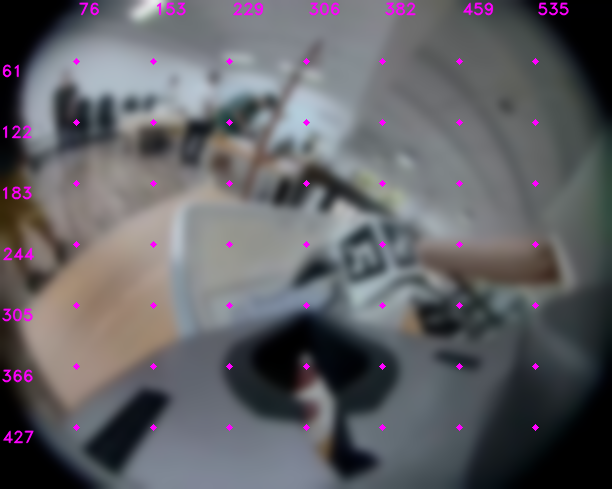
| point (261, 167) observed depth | 47.8 inches. |
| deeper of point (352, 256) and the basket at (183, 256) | Point (352, 256). |
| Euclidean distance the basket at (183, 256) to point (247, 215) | 5.3 inches. |
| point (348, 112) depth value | 136.6 inches. |
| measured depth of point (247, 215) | 8.8 inches. |
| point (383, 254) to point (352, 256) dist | 1.3 inches. |
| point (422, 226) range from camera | 204.2 inches. |
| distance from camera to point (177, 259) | 3.8 inches. |
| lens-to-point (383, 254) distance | 4.6 inches. |
